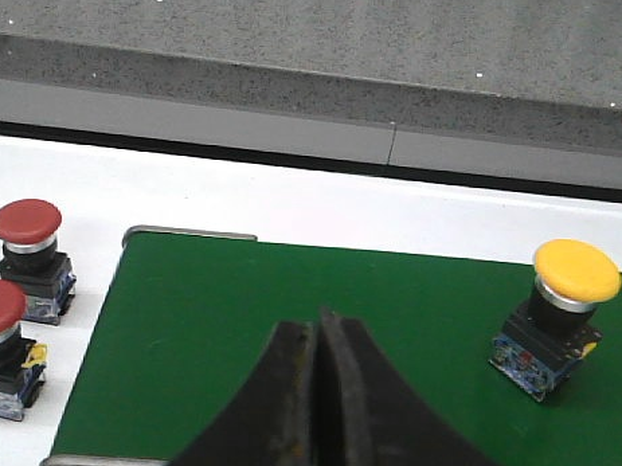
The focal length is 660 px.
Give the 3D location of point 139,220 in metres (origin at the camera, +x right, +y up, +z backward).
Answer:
(-0.133, 0.009, -0.512)

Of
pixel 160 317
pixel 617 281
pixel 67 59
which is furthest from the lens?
pixel 67 59

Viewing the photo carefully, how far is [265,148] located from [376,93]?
4.52 inches

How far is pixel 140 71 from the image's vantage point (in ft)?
1.772

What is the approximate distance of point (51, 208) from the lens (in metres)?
0.397

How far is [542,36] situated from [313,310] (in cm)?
43.1

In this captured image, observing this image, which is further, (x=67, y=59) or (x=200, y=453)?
(x=67, y=59)

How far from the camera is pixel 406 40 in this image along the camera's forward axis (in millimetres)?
600

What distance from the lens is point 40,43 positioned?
1.733 feet

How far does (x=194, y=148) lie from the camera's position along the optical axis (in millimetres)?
593

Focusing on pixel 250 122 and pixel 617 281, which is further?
pixel 250 122

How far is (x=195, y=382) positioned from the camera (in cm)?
31.8

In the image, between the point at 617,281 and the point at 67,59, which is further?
the point at 67,59

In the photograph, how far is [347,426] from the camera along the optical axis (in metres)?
0.085

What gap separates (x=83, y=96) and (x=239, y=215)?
174 mm

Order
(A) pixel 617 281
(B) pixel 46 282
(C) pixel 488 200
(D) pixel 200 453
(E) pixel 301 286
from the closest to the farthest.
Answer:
(D) pixel 200 453, (A) pixel 617 281, (E) pixel 301 286, (B) pixel 46 282, (C) pixel 488 200

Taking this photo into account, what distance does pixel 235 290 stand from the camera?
1.207 ft

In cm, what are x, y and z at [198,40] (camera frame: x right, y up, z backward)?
(-9.5, 16.2, -55.2)

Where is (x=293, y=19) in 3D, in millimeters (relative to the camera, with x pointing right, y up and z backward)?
(-16, 201, -616)

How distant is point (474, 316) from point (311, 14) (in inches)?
14.85

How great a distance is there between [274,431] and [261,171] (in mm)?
510

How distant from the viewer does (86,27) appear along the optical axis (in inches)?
21.68
